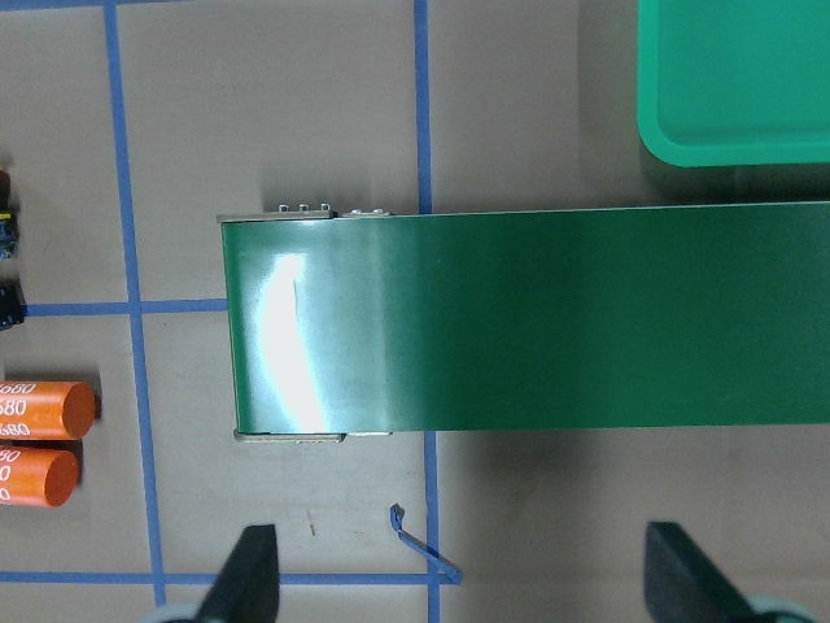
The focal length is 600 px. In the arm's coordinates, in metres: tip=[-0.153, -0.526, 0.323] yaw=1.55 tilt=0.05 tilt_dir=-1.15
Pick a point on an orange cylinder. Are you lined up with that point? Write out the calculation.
Orange cylinder: at (39, 409)
Going straight down, the gripper lands at: (454, 349)
Offset right in the image ≈ -0.320 m
Offset up in the image ≈ -0.053 m
Image right, in the arm's axes = (cos(yaw), sin(yaw)) = (cos(1.55), sin(1.55)) = (0.021, 1.000)
Image up, in the arm's axes = (-sin(yaw), cos(yaw)) = (-1.000, 0.021)
Move = offset right × image right + offset up × image up = -0.320 × (0.021, 1.000) + (-0.053) × (-1.000, 0.021) = (0.046, -0.321) m
Target = tip + move = (-0.153, -0.526) + (0.046, -0.321) = (-0.107, -0.847) m
Length of the move = √(0.046² + (-0.321)²) = 0.324 m
Lined up (within 0.02 m)? 0.324 ≥ 0.02, so no
